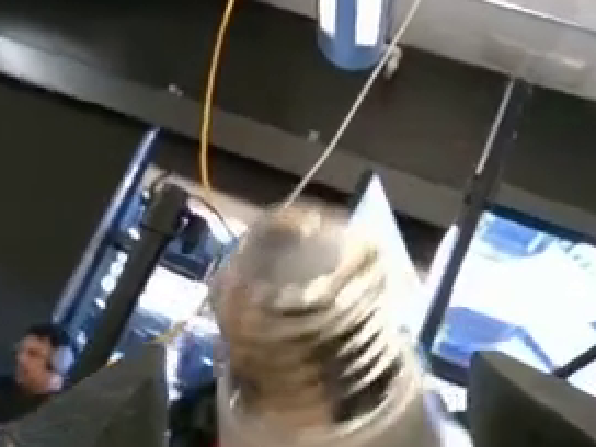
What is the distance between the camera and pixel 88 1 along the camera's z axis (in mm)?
3536

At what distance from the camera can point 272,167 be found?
3283mm

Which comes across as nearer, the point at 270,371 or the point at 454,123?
the point at 270,371

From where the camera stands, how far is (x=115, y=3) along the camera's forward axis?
11.582 ft

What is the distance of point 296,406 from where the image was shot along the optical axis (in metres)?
0.099

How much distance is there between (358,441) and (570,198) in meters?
3.376

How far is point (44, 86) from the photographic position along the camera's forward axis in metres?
3.338

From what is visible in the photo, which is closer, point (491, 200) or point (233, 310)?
point (233, 310)

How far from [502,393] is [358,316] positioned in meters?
0.021

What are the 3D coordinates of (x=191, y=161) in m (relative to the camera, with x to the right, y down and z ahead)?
(-0.494, -0.287, 3.261)

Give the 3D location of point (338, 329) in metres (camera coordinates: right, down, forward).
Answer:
(0.005, 0.015, 0.097)

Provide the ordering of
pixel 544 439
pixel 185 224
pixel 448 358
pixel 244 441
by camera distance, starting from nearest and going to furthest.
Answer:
pixel 544 439 < pixel 244 441 < pixel 185 224 < pixel 448 358

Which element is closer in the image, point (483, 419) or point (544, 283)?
point (483, 419)

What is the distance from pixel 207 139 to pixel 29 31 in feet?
3.593

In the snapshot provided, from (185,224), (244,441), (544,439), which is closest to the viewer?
(544,439)

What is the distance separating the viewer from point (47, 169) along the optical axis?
125.36 inches

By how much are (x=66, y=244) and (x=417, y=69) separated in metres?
1.827

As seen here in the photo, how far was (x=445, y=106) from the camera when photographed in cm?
339.8

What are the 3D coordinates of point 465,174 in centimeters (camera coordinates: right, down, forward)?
(74.9, -22.0, 329.4)

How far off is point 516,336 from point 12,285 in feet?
7.252

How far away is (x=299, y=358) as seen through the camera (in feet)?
0.318

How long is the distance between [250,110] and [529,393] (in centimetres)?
334.4

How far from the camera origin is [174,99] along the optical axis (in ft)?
10.922
